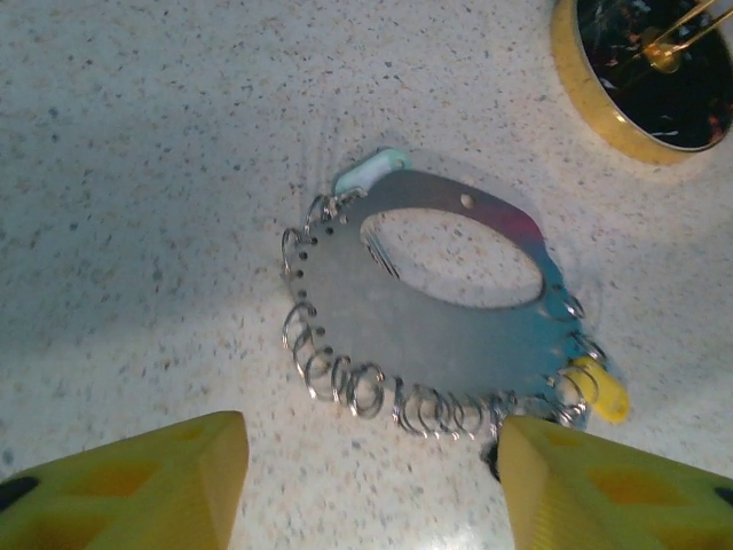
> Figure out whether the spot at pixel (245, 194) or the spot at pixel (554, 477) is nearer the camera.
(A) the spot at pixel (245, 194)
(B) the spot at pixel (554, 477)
(B)
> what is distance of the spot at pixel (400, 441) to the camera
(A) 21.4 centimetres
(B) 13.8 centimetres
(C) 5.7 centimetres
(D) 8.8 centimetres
(A)
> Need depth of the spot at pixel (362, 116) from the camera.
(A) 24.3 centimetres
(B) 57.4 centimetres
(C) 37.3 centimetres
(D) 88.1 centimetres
(A)
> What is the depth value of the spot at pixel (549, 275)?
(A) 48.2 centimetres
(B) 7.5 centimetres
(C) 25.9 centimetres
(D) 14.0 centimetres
(C)
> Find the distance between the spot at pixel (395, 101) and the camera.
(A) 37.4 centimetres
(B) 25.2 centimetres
(B)
